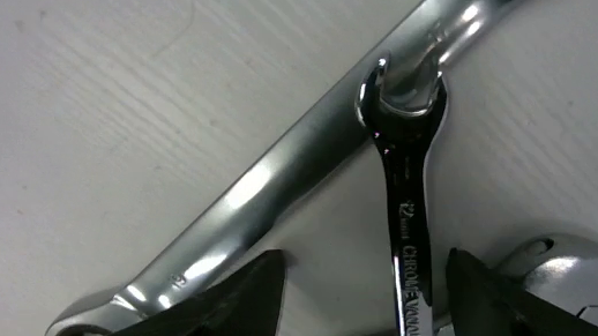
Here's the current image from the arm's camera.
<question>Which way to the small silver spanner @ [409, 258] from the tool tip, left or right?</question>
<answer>right</answer>
